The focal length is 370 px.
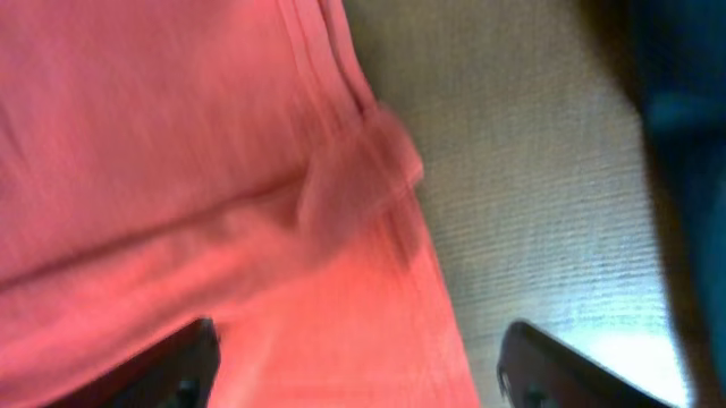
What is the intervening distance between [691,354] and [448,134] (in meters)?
0.119

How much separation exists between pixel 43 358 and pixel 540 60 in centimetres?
26.5

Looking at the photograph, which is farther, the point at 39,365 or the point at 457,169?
the point at 39,365

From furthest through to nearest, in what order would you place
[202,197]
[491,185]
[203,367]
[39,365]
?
[39,365]
[202,197]
[491,185]
[203,367]

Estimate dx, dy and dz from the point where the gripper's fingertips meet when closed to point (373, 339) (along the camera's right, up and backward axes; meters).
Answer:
(0.006, -0.022, -0.057)

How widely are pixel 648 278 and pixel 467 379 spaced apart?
7.7 centimetres

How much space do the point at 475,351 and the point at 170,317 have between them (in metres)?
0.134

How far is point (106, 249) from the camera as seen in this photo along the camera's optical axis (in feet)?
0.556

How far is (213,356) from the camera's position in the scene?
92 millimetres

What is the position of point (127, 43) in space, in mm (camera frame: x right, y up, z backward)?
(-99, 68, -155)

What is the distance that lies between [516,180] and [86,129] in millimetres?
185

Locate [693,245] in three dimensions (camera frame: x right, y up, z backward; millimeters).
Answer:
(113, -14, -123)

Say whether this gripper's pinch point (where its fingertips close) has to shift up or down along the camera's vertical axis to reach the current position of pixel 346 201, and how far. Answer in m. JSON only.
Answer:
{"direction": "up", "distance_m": 0.035}

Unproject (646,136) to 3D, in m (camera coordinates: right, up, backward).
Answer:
(0.100, 0.023, -0.128)

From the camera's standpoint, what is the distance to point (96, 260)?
17.1 cm

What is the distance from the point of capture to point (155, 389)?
6.6cm

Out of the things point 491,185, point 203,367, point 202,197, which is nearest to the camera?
point 203,367

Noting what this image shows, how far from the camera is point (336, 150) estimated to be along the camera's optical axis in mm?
143

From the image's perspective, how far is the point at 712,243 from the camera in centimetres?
11.7

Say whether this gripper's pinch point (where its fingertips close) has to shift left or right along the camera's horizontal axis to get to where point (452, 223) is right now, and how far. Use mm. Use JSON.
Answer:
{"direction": "right", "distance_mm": 36}

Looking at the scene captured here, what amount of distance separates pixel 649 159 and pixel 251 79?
15.1cm

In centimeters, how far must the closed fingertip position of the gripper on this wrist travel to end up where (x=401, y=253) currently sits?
5.3

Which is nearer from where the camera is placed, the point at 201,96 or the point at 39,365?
the point at 201,96

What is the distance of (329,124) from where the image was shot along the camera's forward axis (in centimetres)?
14.4

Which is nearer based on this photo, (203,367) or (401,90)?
(203,367)

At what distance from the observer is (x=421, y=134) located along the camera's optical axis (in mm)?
141

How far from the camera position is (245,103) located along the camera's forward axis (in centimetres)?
15.0
